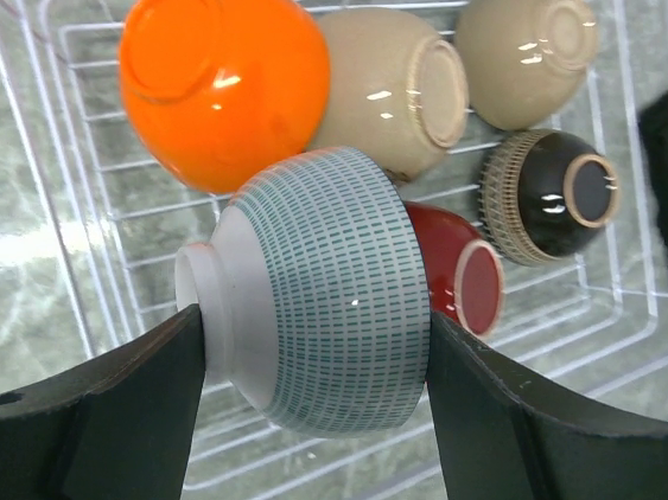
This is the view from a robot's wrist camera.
Q: Can you tell me whether the spot at pixel (474, 64) or the pale green bowl at (328, 290) is closer to the camera?
A: The pale green bowl at (328, 290)
Q: Tell me how far into the scene the orange bowl at (221, 77) sits, measured from the camera.
A: 210 mm
Q: Tell me if the spot at pixel (625, 281) is beyond 1000 mm from the camera.
A: No
Q: Report the depth value at the spot at pixel (175, 454).
A: 115 mm
Q: distance from camera to the spot at pixel (198, 388)?
A: 133 mm
Q: Give me the depth of the spot at pixel (214, 149).
A: 227 mm
Q: The spot at pixel (278, 151) is how far from the camera?
A: 237 mm
